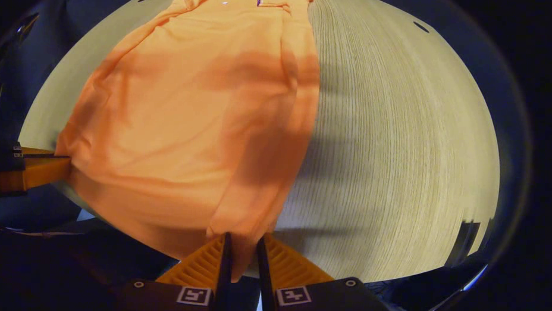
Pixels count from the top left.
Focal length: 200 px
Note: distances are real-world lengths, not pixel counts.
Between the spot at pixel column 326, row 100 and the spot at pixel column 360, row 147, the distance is 58 mm.
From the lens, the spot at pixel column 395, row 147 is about 163 mm away.
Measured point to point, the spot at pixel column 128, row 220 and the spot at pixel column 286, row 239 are 148 mm apart.
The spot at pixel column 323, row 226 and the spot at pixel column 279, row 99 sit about 126 mm from each other.
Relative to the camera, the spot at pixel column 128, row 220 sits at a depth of 133 mm.
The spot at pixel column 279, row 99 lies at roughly 160 mm from the camera.
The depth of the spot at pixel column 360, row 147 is 161 mm.
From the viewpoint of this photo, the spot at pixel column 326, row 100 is 172 mm away.
